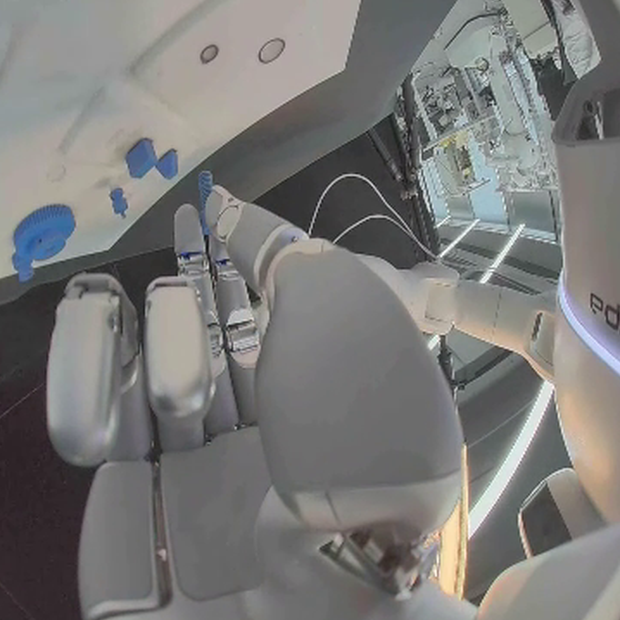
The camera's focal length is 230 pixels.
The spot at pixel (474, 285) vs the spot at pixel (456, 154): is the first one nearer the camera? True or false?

True

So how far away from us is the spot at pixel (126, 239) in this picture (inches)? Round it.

12 in

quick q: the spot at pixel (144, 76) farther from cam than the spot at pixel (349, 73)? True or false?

False

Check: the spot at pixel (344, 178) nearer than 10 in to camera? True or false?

False

